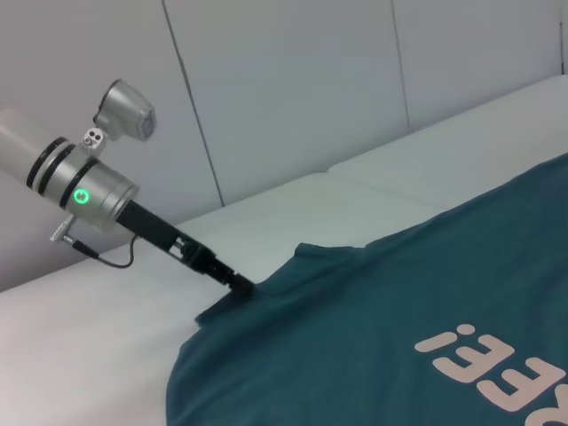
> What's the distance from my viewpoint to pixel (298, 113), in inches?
Estimated at 36.6 inches.
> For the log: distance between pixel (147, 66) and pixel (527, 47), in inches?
Looks like 29.9 inches.
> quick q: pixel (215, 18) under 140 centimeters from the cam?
Yes
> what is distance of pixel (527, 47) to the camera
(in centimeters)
Roughly 109.7 centimeters.
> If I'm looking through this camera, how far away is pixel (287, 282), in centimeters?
57.6 centimeters, roughly.
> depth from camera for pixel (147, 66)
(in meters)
The depth is 0.812 meters.
